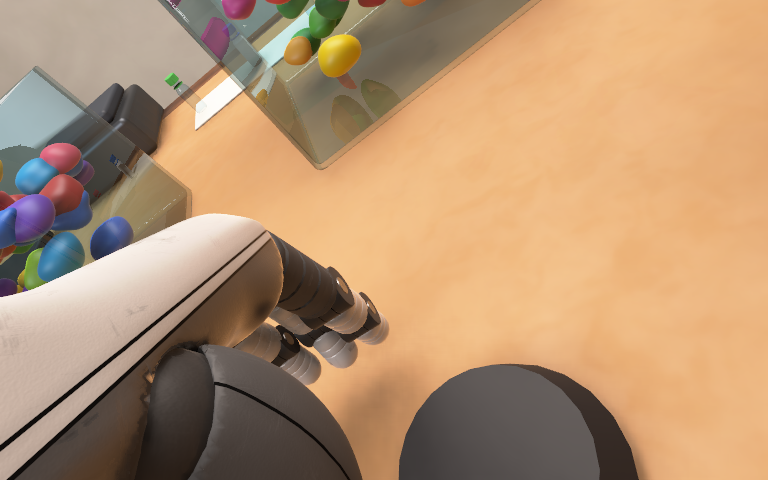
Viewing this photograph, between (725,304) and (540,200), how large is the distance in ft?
0.403

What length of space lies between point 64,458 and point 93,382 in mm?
13

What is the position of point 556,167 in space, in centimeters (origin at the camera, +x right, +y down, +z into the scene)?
(11.7, -4.9, 32.5)

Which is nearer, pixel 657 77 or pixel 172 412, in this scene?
pixel 172 412

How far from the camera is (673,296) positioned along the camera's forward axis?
23.4 cm

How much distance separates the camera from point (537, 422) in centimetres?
20.5

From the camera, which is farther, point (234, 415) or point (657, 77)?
point (657, 77)

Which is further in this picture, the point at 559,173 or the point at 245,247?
the point at 559,173

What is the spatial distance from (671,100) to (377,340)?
0.238 metres

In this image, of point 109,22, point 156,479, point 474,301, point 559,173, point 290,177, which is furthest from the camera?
point 109,22

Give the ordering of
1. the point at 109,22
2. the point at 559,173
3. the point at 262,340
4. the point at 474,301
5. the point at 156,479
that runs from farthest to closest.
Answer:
the point at 109,22 → the point at 559,173 → the point at 474,301 → the point at 262,340 → the point at 156,479

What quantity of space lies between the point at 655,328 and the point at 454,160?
0.205m

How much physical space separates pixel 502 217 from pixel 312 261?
0.533 feet

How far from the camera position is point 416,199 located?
0.387 metres

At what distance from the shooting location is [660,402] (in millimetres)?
211

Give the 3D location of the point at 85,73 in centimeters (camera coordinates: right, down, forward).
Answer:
(-142.8, -79.7, 229.8)

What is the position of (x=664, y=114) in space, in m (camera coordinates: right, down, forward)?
(0.176, -0.079, 0.301)

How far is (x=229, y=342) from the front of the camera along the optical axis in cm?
13.3

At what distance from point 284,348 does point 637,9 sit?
0.365m

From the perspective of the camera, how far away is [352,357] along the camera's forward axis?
279 mm

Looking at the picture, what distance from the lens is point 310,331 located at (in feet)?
0.884

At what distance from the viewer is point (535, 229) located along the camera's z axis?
0.304 metres

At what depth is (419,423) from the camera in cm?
23.5
